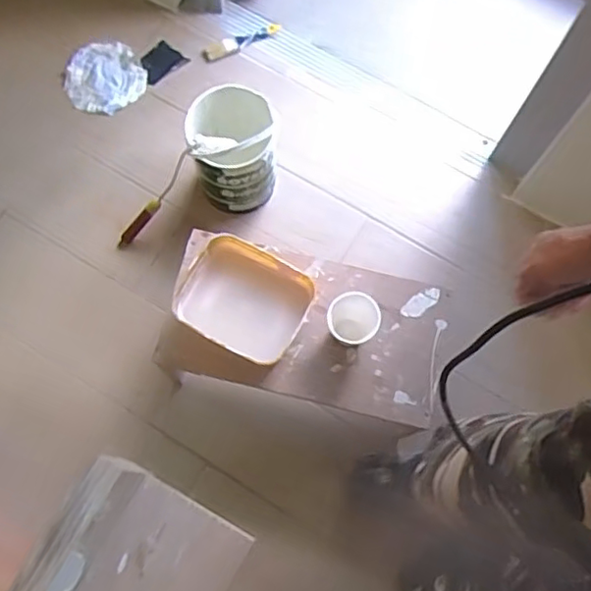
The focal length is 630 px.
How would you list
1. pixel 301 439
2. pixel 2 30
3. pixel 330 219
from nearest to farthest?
1. pixel 301 439
2. pixel 330 219
3. pixel 2 30

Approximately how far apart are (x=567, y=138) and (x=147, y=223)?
32.72 inches

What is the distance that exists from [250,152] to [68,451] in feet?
2.130

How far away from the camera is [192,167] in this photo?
1279 millimetres

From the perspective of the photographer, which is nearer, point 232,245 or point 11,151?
point 232,245

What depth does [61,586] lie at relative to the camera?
13.96 inches

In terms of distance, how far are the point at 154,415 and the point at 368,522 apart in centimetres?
45.2

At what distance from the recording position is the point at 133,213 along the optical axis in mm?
1304

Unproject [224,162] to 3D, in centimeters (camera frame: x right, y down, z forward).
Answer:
(-12.7, -23.7, 111.8)

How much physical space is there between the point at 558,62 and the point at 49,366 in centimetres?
112.3

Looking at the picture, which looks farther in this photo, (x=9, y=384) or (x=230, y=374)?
(x=9, y=384)

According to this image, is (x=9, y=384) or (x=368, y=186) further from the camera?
(x=368, y=186)

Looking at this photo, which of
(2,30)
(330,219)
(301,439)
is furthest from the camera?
(2,30)

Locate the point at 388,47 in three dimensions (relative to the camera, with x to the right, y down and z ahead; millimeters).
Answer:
(227, -607, 1534)

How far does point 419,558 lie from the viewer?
1.135m

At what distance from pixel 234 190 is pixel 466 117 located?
2.092 ft

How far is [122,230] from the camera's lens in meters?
1.292

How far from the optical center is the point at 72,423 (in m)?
1.197

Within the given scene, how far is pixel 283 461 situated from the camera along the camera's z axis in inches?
46.72

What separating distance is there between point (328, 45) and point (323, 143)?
335 millimetres

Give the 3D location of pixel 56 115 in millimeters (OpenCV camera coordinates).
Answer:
(-521, -393, 1367)

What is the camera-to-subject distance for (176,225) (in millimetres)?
1305

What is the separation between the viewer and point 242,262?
992 mm
